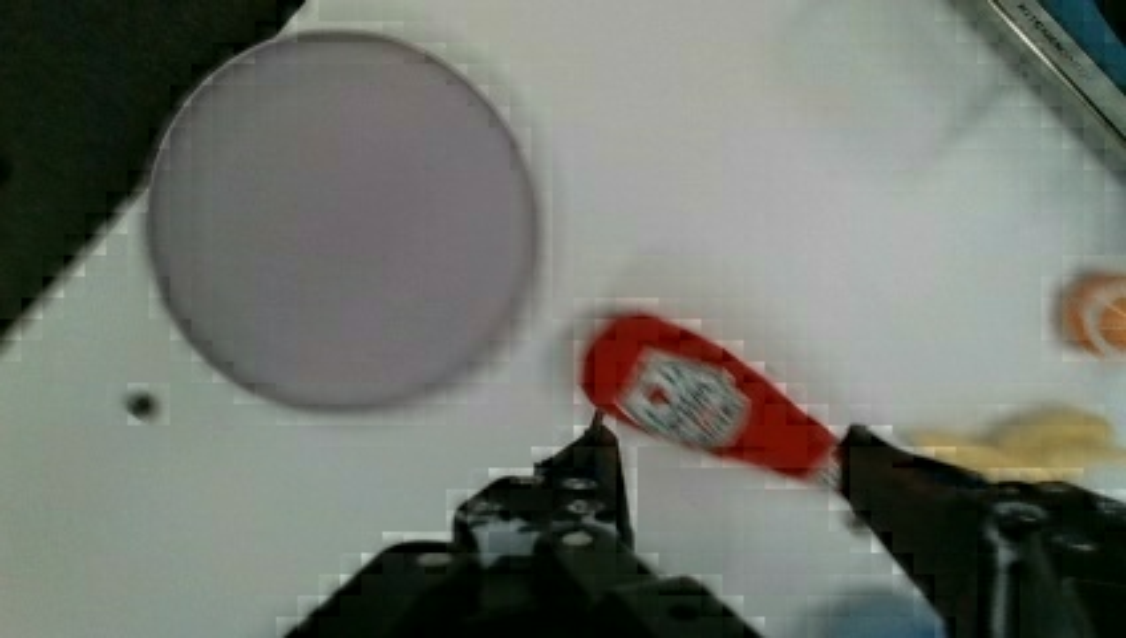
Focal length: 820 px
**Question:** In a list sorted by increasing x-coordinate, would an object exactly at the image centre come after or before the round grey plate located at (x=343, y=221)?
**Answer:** after

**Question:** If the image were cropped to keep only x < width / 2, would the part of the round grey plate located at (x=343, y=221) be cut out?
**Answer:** no

